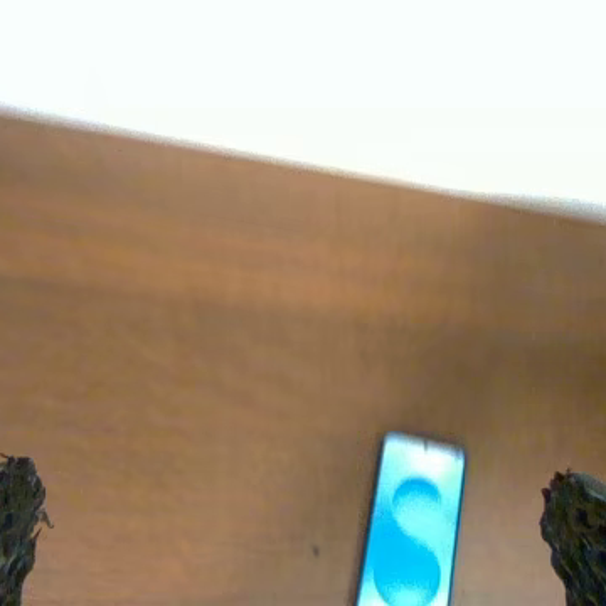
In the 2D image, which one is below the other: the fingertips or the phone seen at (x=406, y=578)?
the phone seen at (x=406, y=578)

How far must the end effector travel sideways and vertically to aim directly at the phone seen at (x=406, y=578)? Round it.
right by 8 cm; down by 30 cm

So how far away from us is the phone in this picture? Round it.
42 cm

